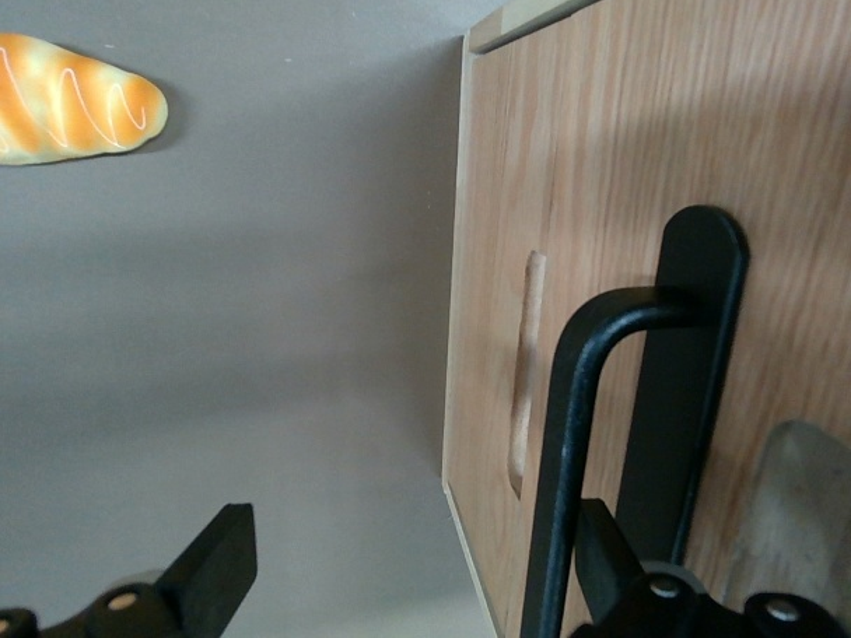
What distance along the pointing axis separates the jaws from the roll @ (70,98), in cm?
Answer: 14.4 centimeters
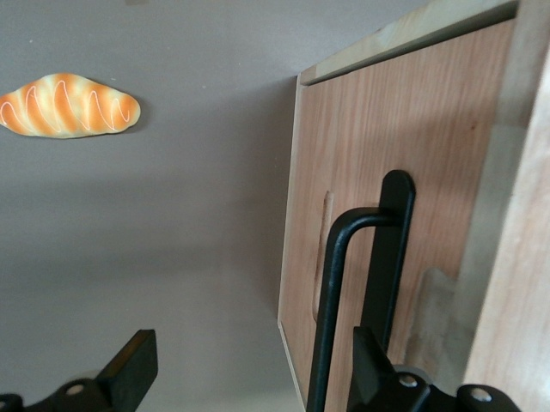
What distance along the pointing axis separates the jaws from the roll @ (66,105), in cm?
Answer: 19.0 centimeters
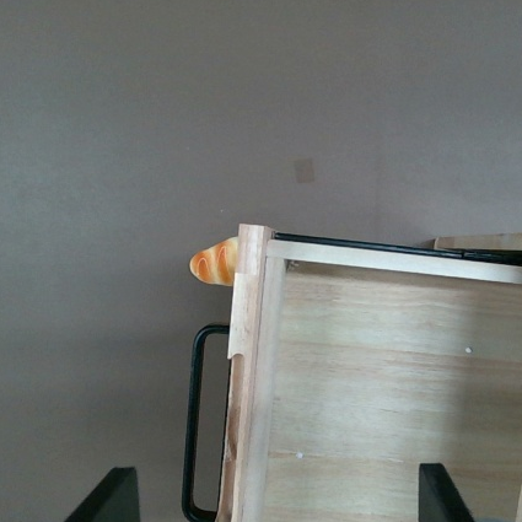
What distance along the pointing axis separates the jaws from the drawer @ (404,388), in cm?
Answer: 25.8 centimeters
